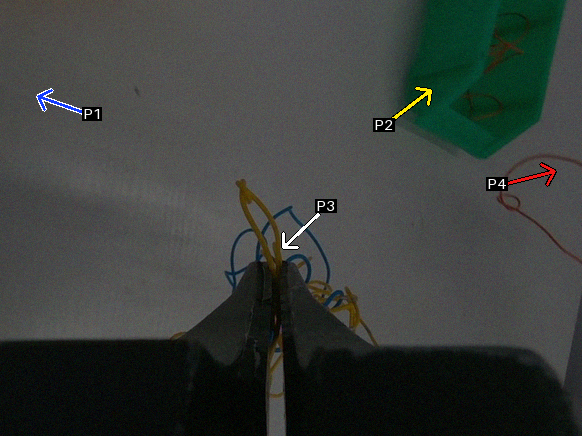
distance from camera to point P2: 14 inches
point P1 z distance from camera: 9 inches
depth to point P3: 13 inches
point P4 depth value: 23 inches
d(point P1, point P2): 12 inches
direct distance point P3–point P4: 19 inches
